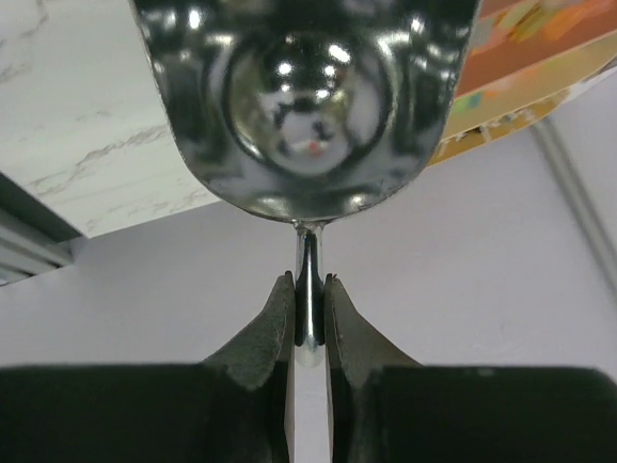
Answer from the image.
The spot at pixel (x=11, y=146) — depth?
0.243 meters

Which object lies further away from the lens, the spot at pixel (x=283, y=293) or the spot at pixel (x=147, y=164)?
The spot at pixel (x=147, y=164)

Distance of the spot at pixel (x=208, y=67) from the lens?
0.108 meters

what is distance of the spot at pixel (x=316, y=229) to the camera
0.123 meters

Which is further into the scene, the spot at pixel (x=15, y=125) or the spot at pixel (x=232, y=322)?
The spot at pixel (x=232, y=322)

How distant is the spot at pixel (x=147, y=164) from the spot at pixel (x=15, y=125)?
0.108 meters

